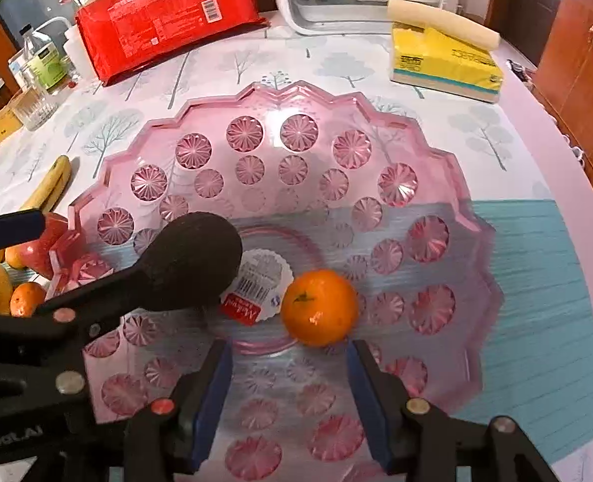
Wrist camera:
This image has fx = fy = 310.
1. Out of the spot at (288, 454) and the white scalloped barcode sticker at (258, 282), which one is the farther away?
It would be the white scalloped barcode sticker at (258, 282).
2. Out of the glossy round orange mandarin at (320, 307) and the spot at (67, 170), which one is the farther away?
It would be the spot at (67, 170).
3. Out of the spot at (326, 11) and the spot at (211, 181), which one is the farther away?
It would be the spot at (326, 11).
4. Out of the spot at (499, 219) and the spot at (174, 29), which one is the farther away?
It would be the spot at (174, 29).
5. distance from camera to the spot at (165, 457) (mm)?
Somewhere near 55 millimeters.
